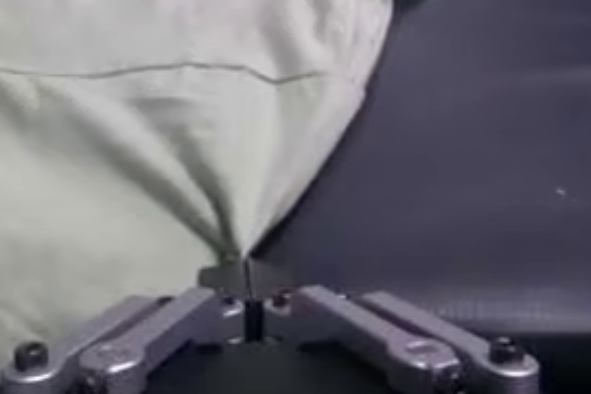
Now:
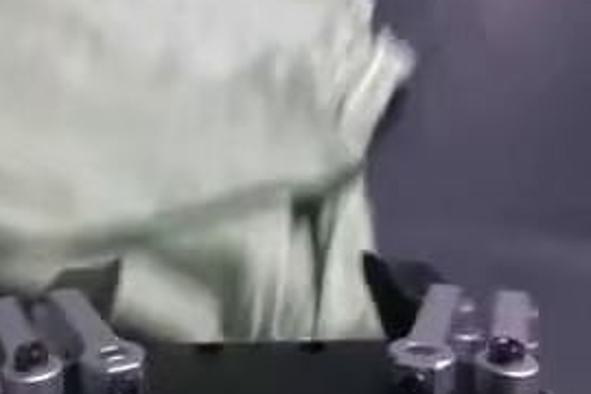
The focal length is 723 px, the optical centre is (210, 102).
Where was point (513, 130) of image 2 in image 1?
out of view
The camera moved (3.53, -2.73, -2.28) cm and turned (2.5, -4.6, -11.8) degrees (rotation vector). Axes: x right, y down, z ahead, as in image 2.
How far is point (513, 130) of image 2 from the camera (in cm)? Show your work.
Match in image 1: out of view, so can't triangulate
Estimated depth ≈ 37.7 cm
